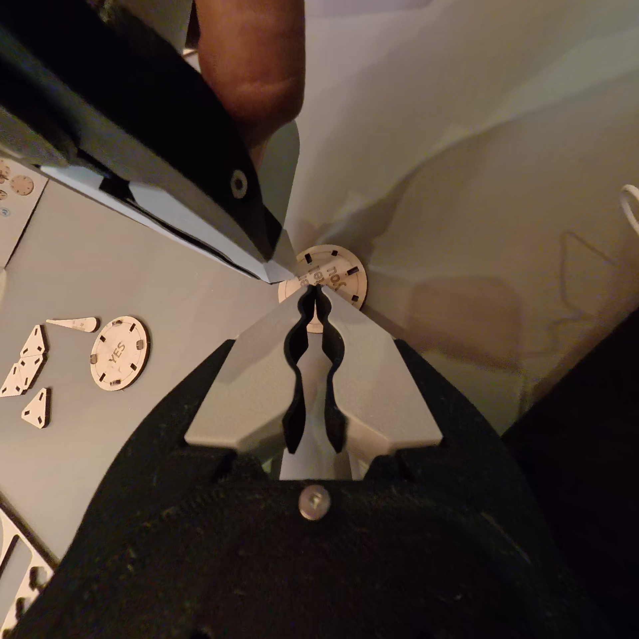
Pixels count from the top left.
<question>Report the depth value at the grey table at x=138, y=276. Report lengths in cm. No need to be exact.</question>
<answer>~21 centimetres</answer>
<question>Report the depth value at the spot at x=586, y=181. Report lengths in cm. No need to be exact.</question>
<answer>~13 centimetres</answer>
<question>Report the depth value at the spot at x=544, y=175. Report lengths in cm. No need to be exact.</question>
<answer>~13 centimetres</answer>
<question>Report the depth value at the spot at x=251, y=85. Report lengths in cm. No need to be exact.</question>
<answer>~6 centimetres</answer>
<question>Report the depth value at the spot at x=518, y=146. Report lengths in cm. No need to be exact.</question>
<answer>~14 centimetres</answer>
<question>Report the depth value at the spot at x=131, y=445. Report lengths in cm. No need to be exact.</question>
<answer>~6 centimetres</answer>
